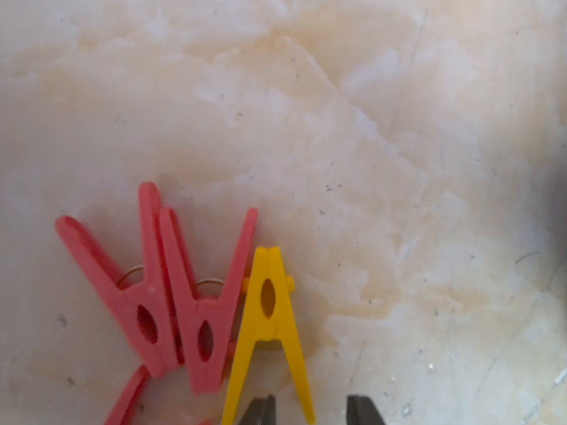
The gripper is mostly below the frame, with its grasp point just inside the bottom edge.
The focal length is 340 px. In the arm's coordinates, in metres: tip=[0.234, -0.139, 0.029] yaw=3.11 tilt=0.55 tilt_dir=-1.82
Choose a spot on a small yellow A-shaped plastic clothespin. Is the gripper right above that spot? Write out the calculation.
Small yellow A-shaped plastic clothespin: at (271, 324)
Going straight down, the gripper lands at: (301, 390)
Error right in the picture ≈ -0.010 m
Error up in the picture ≈ 0.022 m
Picture right, in the arm's axes = (cos(yaw), sin(yaw)) = (cos(3.11), sin(3.11)) = (-1.000, 0.032)
Picture up, in the arm's axes = (-sin(yaw), cos(yaw)) = (-0.032, -1.000)
Move = error right × picture right + error up × picture up = -0.010 × (-1.000, 0.032) + 0.022 × (-0.032, -1.000) = (0.009, -0.022) m
Goal = tip + move = (0.234, -0.139) + (0.009, -0.022) = (0.243, -0.161) m
Length of the move = √(0.009² + (-0.022)²) = 0.024 m
Lined up (within 0.02 m)? 0.024 ≥ 0.02, so no
